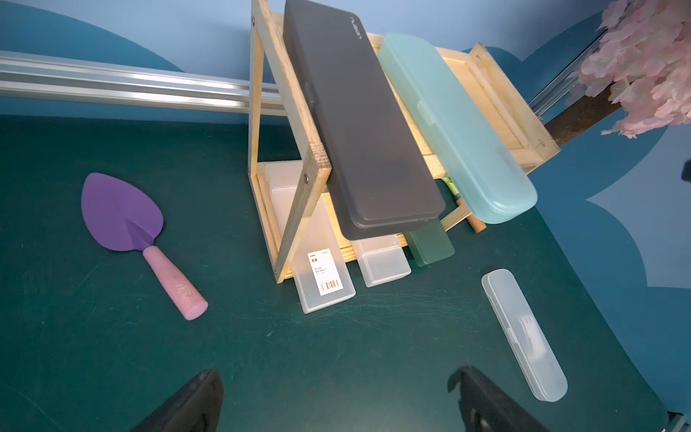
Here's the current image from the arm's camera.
Question: How far is the spot at pixel <248, 309> from me, looking through this camera in metres?
Answer: 0.307 m

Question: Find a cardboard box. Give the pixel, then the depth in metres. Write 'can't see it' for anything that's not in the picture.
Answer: can't see it

